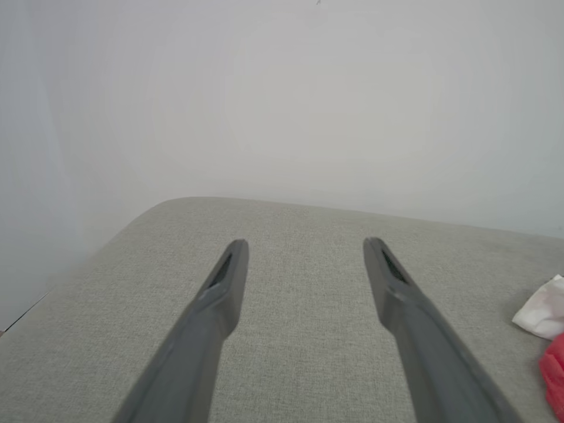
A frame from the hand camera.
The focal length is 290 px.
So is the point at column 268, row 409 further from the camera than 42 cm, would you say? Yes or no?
No
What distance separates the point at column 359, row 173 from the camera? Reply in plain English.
Looks like 61.6 cm.
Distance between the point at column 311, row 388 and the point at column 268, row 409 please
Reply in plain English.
Roughly 3.7 cm.
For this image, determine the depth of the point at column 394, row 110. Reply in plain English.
Looks like 54.8 cm.
